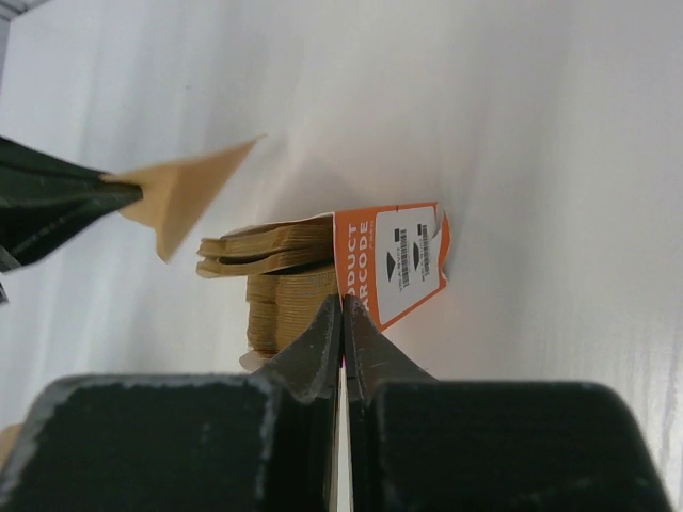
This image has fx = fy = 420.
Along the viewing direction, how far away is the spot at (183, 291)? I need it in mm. 381 millimetres
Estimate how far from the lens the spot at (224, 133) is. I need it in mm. 382 millimetres
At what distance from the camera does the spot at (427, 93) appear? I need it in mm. 286 millimetres
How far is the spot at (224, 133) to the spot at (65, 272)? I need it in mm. 269 millimetres
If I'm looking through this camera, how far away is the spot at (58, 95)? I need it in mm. 555 millimetres
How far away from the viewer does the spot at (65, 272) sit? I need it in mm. 487 millimetres
